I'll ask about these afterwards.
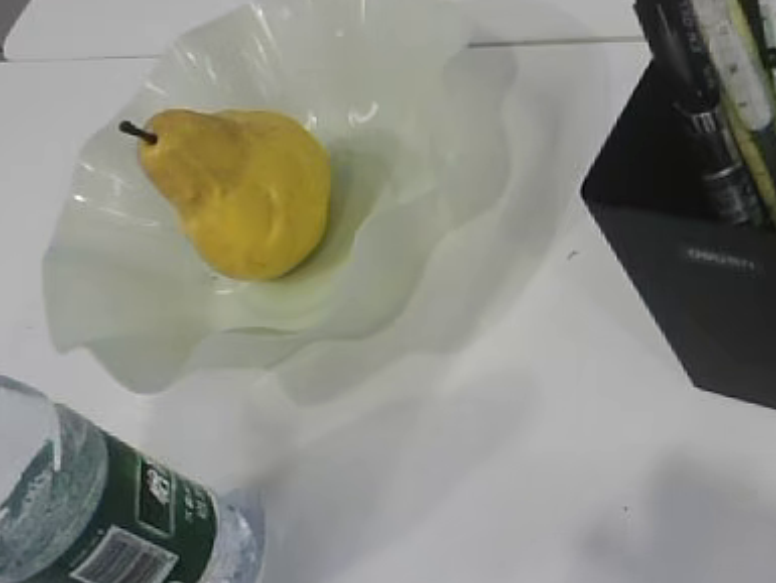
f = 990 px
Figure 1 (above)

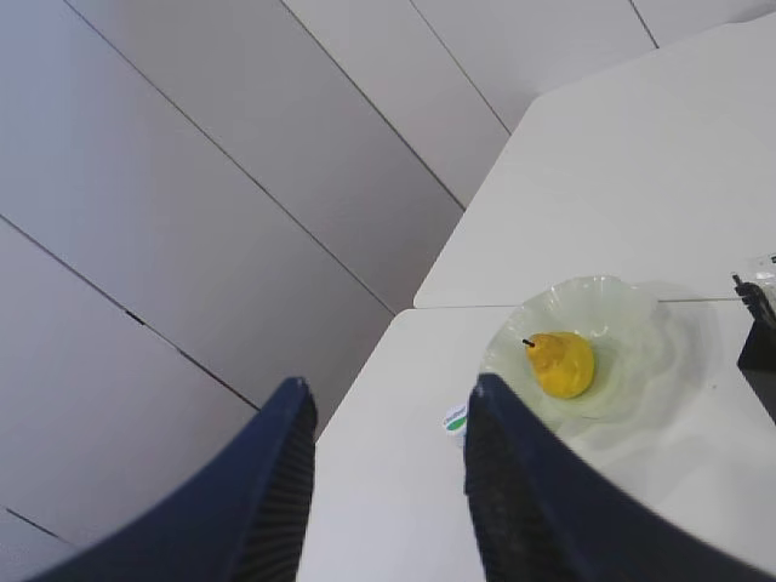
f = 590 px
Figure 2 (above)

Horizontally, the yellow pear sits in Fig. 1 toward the left.
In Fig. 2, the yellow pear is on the right.
